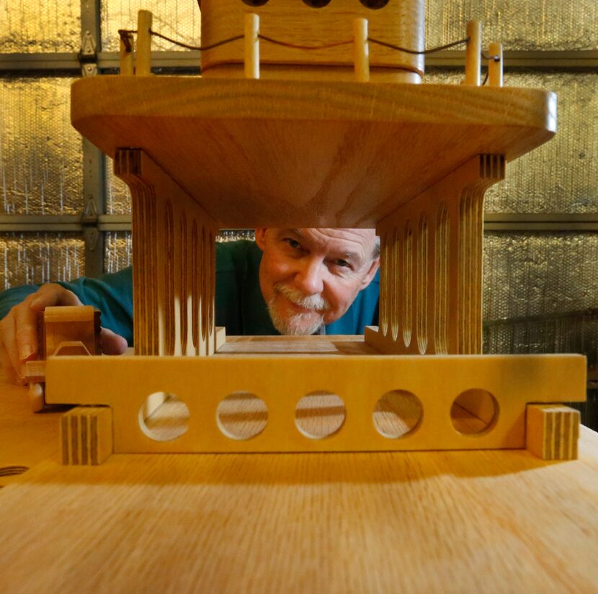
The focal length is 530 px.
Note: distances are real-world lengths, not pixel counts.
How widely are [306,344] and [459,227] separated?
1.78 ft

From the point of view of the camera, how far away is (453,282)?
1.85ft

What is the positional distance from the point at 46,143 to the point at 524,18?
2.38 metres

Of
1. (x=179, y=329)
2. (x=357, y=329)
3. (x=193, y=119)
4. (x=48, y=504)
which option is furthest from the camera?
(x=357, y=329)

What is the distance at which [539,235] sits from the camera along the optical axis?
2.61 metres

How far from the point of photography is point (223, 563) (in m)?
0.27

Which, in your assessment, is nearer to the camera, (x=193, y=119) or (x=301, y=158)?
(x=193, y=119)

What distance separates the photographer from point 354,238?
1674 mm

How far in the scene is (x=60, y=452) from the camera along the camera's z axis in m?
0.44

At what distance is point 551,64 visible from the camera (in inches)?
99.9

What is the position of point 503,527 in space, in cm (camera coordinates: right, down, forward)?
(12, 14, 31)

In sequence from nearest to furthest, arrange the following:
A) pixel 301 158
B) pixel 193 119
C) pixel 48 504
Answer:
pixel 48 504, pixel 193 119, pixel 301 158

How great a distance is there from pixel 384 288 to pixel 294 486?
730mm

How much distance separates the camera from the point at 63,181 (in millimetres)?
2535

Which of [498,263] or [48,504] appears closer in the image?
[48,504]

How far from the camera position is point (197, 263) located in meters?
0.83

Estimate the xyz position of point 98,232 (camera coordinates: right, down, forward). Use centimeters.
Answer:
(-96, -31, 252)

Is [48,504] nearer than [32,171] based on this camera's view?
Yes

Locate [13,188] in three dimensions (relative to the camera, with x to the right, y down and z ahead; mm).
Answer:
(-1376, -524, 2537)

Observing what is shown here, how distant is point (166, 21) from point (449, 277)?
8.00ft

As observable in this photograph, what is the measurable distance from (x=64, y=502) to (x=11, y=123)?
268cm

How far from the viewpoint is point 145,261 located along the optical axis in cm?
53

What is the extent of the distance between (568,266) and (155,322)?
8.43ft
